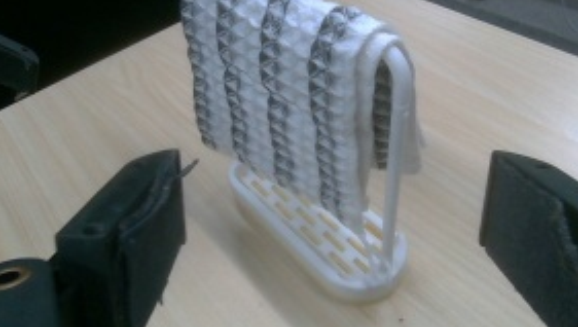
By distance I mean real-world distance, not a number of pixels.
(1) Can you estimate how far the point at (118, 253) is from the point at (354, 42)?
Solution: ~0.139 m
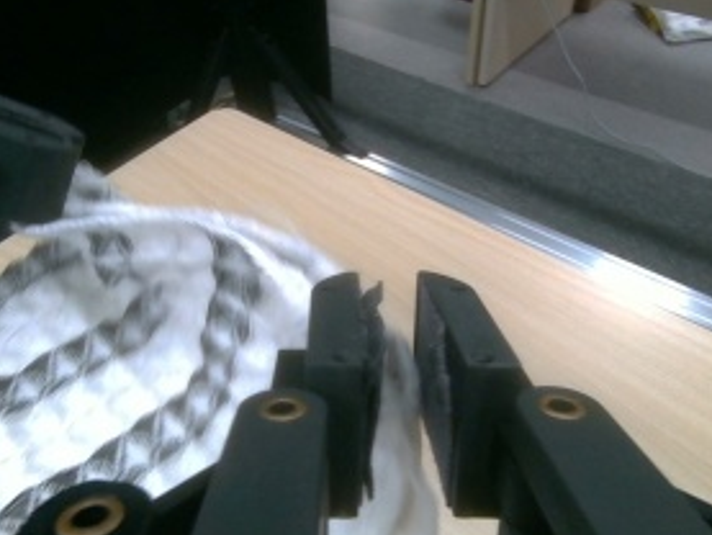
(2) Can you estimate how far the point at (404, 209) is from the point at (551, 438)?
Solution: ~0.390 m
